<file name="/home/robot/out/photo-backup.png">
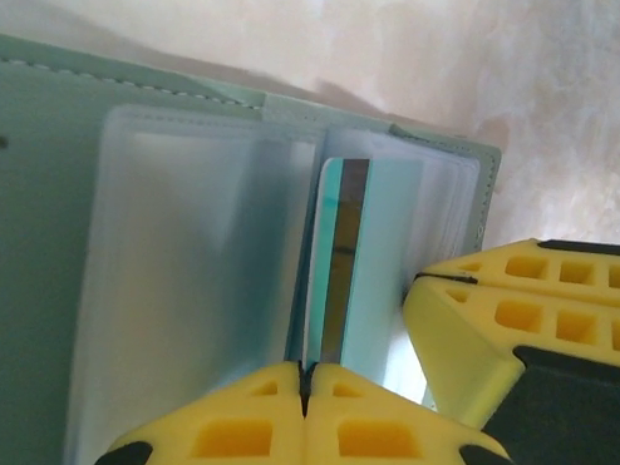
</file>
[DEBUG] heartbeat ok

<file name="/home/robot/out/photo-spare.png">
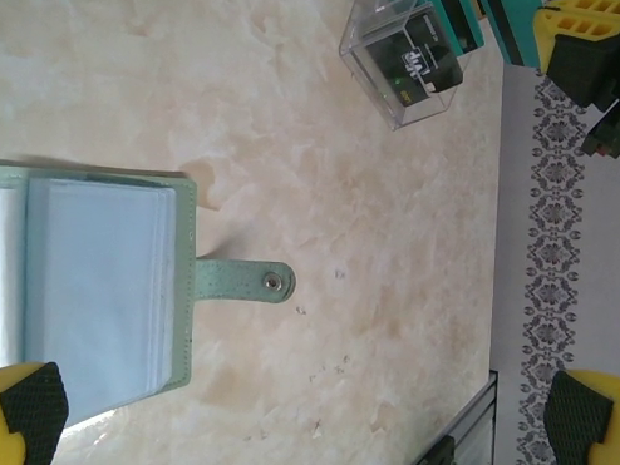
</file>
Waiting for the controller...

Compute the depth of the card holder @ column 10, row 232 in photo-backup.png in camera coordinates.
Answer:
The card holder @ column 10, row 232 in photo-backup.png appears at a camera distance of 66 mm.
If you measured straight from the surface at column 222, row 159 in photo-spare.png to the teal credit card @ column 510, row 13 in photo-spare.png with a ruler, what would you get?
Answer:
The teal credit card @ column 510, row 13 in photo-spare.png lies at a distance from the surface at column 222, row 159 in photo-spare.png of about 244 mm.
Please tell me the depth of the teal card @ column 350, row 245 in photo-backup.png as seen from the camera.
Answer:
The depth of the teal card @ column 350, row 245 in photo-backup.png is 101 mm.
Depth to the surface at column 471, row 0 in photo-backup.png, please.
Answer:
The distance from the camera to the surface at column 471, row 0 in photo-backup.png is 136 mm.
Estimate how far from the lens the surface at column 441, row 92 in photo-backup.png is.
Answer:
The surface at column 441, row 92 in photo-backup.png appears at a camera distance of 138 mm.
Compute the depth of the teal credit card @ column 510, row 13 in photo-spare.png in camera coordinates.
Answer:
Along the camera's viewing axis, the teal credit card @ column 510, row 13 in photo-spare.png is 354 mm out.
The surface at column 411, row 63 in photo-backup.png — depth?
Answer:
The distance from the camera to the surface at column 411, row 63 in photo-backup.png is 125 mm.
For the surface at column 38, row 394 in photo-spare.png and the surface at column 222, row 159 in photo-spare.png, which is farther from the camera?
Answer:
Of the surface at column 38, row 394 in photo-spare.png and the surface at column 222, row 159 in photo-spare.png, the camera is farther from the surface at column 222, row 159 in photo-spare.png.
